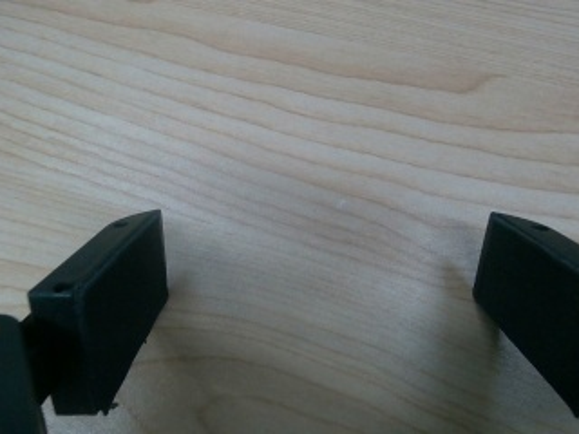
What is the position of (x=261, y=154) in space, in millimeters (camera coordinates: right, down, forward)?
(-9, -20, 123)

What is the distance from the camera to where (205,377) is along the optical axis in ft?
0.308

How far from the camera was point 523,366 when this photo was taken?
0.097m

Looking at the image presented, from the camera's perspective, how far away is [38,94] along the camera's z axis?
134 millimetres

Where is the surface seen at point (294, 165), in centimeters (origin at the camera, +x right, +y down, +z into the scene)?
(0.1, -1.6, 12.2)

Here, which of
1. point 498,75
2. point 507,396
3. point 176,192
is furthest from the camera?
point 498,75

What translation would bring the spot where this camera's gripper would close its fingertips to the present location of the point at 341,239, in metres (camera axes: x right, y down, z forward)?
(0.008, -0.002, -0.002)

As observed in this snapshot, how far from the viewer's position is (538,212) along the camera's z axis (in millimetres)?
116

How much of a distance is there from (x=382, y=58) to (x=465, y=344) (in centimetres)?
10.1

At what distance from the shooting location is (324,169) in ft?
0.399

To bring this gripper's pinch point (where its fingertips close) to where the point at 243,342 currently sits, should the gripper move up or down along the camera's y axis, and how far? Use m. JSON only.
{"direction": "down", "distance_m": 0.023}

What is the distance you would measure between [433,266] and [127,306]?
78 mm

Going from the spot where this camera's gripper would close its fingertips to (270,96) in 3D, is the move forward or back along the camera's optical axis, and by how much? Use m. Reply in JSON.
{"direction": "forward", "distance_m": 0.022}

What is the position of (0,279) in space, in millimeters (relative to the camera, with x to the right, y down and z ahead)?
(-78, 17, 104)

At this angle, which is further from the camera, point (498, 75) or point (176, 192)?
point (498, 75)

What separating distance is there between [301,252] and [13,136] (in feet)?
0.333

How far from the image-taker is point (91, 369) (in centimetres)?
6.2

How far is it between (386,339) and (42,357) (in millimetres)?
75

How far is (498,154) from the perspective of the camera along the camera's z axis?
4.94 inches

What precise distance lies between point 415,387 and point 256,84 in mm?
106

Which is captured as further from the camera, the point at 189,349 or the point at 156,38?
the point at 156,38

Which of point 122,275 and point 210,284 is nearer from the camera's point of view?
point 122,275

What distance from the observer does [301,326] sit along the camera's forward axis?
3.93 inches

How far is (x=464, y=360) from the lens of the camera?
0.318 ft

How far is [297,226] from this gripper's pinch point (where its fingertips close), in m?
0.007

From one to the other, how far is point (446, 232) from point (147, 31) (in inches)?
5.11

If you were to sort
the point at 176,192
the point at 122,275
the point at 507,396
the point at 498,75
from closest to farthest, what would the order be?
the point at 122,275, the point at 507,396, the point at 176,192, the point at 498,75
